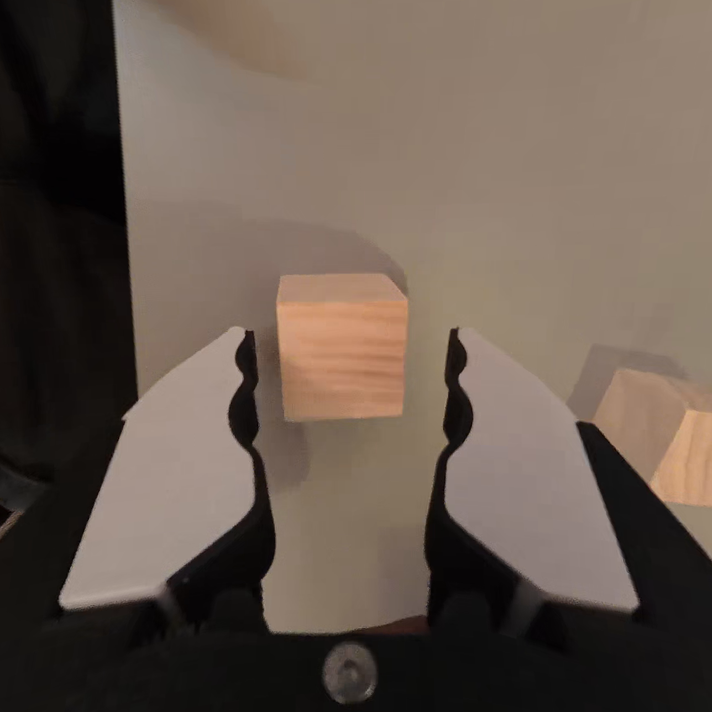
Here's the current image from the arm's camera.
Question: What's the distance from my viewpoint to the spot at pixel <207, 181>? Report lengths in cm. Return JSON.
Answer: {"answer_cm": 14.8}

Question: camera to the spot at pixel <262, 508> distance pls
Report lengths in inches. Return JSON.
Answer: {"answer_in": 2.8}

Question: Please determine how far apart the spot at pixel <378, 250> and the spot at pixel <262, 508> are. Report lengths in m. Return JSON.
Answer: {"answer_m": 0.113}

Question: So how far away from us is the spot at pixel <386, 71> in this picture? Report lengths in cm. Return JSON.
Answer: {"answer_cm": 14.3}

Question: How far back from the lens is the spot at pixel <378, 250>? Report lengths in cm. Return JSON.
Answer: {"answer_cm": 16.3}

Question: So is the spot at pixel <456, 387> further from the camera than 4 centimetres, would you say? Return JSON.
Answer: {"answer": true}

